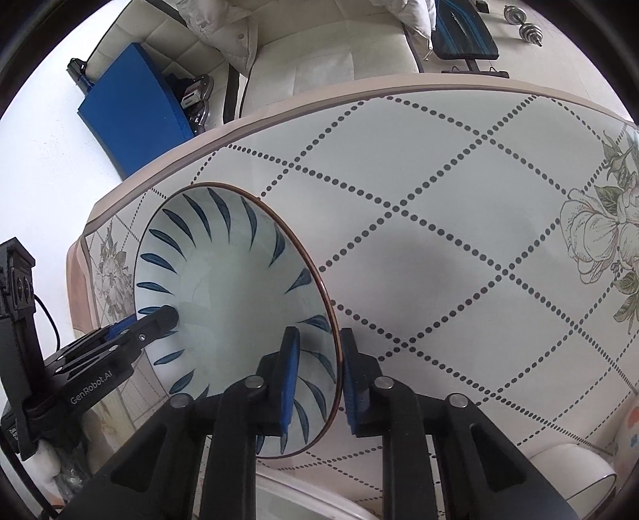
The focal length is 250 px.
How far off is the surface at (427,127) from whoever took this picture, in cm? Maybe 9.9 cm.
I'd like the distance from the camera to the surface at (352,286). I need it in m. 0.123 m, roughly.
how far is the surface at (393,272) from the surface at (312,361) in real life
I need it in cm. It comes to 6.1 cm.
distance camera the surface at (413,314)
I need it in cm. Roughly 11.2 cm.
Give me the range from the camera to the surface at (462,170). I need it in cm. Roughly 9.6 cm.
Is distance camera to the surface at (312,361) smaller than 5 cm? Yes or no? no
